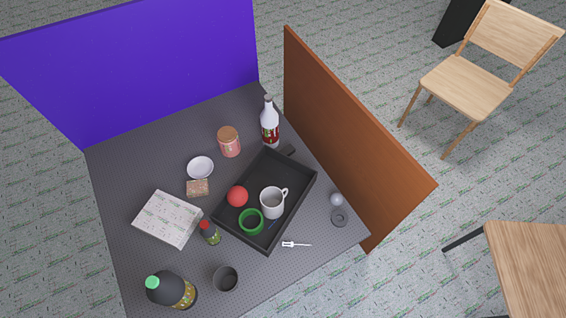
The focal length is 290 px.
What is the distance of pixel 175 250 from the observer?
110.3 centimetres

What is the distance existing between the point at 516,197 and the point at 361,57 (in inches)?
63.10

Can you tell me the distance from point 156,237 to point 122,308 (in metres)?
0.827

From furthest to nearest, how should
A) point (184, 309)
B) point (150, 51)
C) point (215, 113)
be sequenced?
point (215, 113)
point (150, 51)
point (184, 309)

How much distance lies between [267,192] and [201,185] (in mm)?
285

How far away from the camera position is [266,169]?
50.48 inches

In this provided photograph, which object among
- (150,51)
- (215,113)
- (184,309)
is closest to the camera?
(184,309)

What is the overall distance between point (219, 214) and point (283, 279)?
0.352 meters

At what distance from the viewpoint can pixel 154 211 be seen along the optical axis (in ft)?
3.689

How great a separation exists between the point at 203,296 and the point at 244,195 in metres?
0.376

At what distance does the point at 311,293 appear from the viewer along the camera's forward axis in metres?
1.632

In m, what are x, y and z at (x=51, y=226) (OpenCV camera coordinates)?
(-1.443, 0.419, 1.831)

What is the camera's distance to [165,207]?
1.133 m

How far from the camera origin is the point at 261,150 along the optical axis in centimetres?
125.5

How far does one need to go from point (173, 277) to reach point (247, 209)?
0.382 m

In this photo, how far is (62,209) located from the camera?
188.7 centimetres

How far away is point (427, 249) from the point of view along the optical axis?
69.28 inches

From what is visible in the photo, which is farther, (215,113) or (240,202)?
(215,113)

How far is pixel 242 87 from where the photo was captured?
1.544m

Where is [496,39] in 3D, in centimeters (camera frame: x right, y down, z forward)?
(126.8, -71.0, 174.2)

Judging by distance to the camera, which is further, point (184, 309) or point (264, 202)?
point (264, 202)

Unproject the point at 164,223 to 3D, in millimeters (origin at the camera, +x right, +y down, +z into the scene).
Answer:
(-443, 242, 1099)
